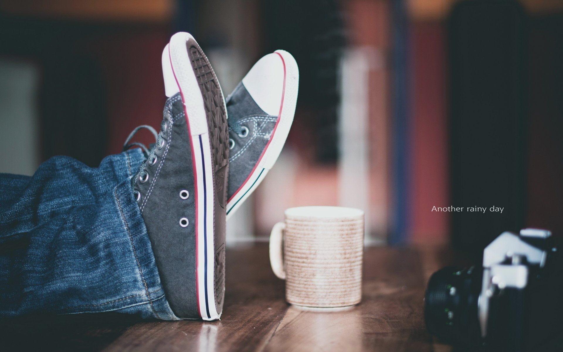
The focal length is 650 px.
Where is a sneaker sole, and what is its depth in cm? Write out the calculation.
Pixel: (204, 165)
Edge pixels: (188, 34), (218, 318)
Size in the image = √((218 - 188)² + (318 - 34)²) = 286 px
Real size ≈ 27.5 cm
Depth = focal length · real size / size in the image = 650 · 27.5 / 286 = 62.5 cm
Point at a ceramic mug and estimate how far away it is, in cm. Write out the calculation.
Pixel: (319, 255)
Edge pixels: (312, 207), (327, 309)
Size in the image = √((327 - 312)² + (309 - 207)²) = 103 px
Real size ≈ 10.5 cm
Depth = focal length · real size / size in the image = 650 · 10.5 / 103 = 66.3 cm
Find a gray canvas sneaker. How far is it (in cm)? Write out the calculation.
Pixel: (188, 185)
Edge pixels: (186, 34), (190, 318)
Size in the image = √((190 - 186)² + (318 - 34)²) = 284 px
Real size ≈ 27.6 cm
Depth = focal length · real size / size in the image = 650 · 27.6 / 284 = 63.2 cm
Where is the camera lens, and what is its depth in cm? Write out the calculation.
Pixel: (454, 305)
Edge pixels: (453, 267), (454, 344)
Size in the image = √((454 - 453)² + (344 - 267)²) = 77 px
Real size ≈ 6.3 cm
Depth = focal length · real size / size in the image = 650 · 6.3 / 77 = 53.2 cm
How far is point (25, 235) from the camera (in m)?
0.64
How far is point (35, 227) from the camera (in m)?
0.64
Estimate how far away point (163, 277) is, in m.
0.63
